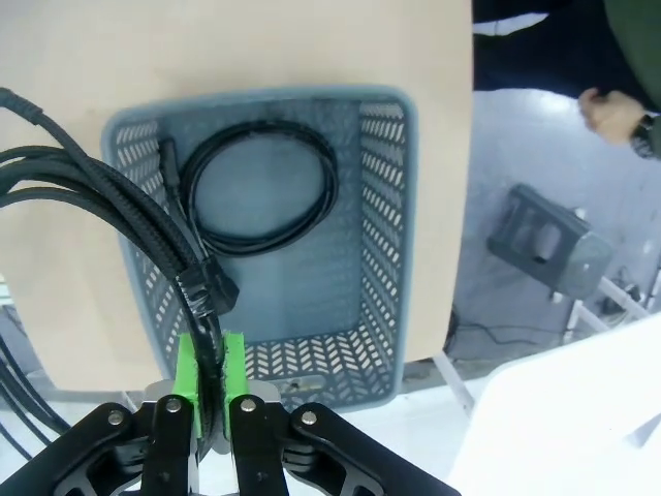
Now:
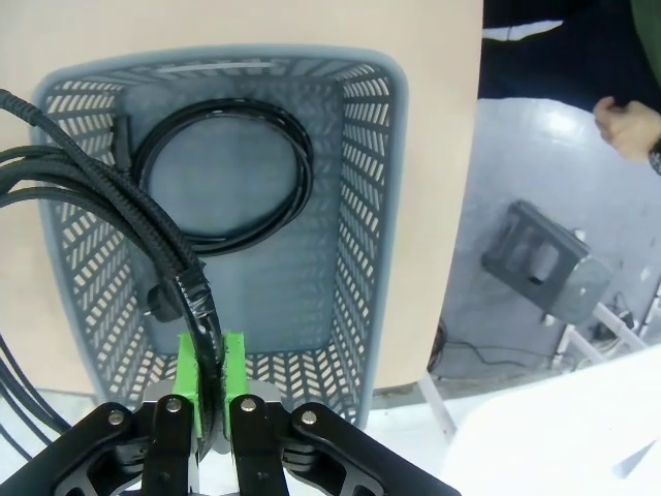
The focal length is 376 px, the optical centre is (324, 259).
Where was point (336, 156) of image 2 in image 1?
[355, 163]
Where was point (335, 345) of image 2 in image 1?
[365, 325]
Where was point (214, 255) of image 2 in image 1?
[257, 254]
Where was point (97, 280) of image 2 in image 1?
[160, 283]
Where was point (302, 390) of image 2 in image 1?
[340, 365]
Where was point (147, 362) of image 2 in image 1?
hidden
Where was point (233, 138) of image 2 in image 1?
[268, 154]
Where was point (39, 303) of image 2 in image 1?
[89, 313]
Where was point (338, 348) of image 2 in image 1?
[368, 327]
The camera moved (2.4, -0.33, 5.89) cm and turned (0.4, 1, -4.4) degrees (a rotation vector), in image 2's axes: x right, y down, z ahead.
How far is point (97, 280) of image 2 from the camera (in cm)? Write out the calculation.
Same point in image 1: (160, 283)
Lens distortion: too large to triangulate
Depth by eye ≈ 25.7 cm
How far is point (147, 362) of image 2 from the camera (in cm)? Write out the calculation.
Same point in image 1: hidden, so can't triangulate
Depth by eye ≈ 34.2 cm
